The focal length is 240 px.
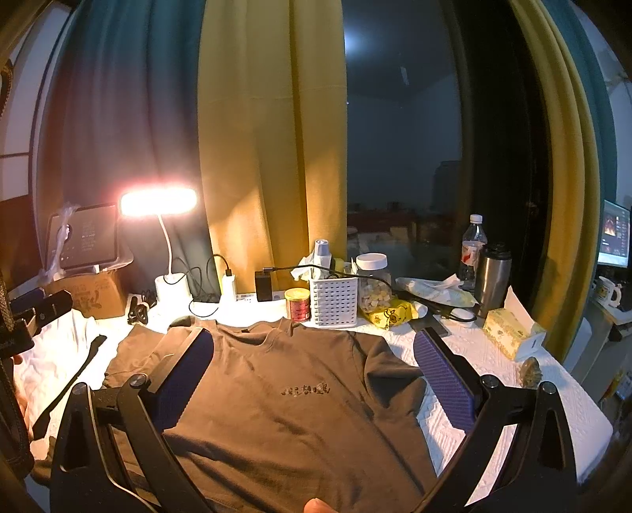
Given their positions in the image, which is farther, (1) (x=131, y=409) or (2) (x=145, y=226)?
(2) (x=145, y=226)

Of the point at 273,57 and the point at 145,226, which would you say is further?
the point at 145,226

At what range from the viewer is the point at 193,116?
44.8 centimetres

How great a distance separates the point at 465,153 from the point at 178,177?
1.041 metres

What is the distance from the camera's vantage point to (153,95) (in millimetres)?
374

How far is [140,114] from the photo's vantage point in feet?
1.234

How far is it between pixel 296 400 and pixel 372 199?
693 mm

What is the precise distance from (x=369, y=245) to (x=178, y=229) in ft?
2.033

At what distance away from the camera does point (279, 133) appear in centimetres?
49.1

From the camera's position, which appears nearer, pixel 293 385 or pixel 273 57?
pixel 293 385

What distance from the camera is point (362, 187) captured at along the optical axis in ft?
2.622

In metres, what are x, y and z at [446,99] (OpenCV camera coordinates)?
(0.582, -0.687, 0.766)

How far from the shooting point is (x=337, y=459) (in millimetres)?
211

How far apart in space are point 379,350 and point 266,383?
7.73 inches

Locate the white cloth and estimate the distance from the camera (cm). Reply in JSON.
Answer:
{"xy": [474, 355], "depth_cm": 35.6}

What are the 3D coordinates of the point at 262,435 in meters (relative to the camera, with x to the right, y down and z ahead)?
(-0.065, 0.232, 0.249)

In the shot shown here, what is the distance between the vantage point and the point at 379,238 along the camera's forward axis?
2.771ft

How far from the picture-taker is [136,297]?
1.838ft
